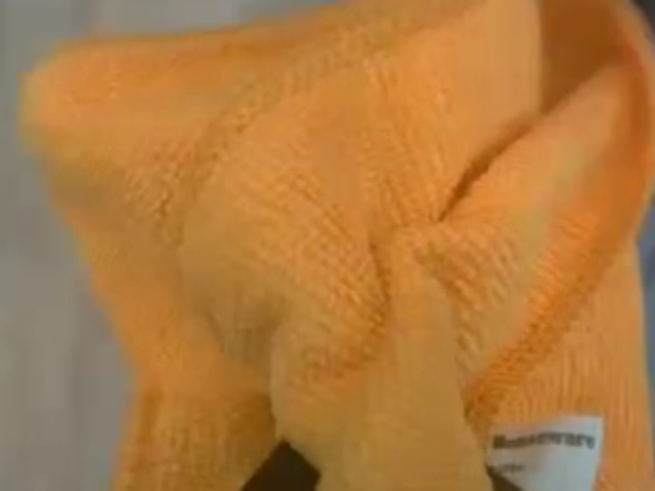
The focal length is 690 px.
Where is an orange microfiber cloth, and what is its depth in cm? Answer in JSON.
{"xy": [354, 171], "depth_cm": 10.8}
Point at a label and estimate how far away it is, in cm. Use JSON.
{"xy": [546, 454], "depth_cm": 11.4}
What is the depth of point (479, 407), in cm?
11.3
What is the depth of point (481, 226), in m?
0.11
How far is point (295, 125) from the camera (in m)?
0.11
